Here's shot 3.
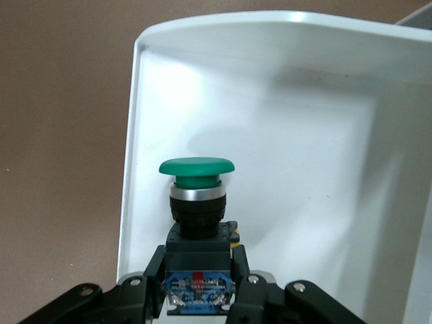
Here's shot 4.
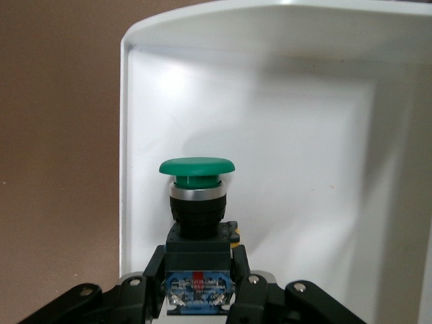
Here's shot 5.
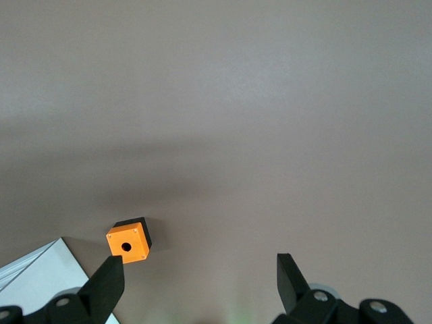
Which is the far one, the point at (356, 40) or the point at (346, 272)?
point at (346, 272)
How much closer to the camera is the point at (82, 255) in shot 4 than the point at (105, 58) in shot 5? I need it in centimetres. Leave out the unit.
29.8
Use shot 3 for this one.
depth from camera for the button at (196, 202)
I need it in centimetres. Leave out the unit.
13.3
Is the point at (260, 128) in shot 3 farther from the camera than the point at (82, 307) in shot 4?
Yes.
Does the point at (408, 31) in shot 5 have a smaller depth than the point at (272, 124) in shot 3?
No.
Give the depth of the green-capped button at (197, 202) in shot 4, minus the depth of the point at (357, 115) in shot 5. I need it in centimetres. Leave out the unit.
-45.5
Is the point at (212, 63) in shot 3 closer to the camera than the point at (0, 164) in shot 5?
Yes.
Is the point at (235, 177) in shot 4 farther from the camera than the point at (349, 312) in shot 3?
Yes.
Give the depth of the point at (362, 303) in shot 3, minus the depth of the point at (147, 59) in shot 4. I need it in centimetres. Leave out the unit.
3.5
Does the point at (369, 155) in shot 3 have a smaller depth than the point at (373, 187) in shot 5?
Yes.
